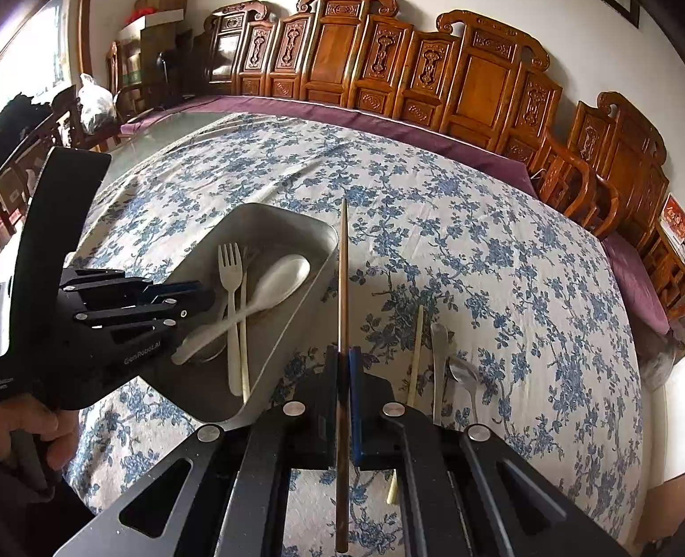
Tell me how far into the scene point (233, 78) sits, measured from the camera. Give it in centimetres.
120 cm
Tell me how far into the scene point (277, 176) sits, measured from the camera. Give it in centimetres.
42 cm
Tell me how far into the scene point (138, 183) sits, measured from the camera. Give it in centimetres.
39 cm
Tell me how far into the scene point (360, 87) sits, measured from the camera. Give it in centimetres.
104 cm
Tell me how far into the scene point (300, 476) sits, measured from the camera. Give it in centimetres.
17 cm
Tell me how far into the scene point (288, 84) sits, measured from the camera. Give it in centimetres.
114 cm
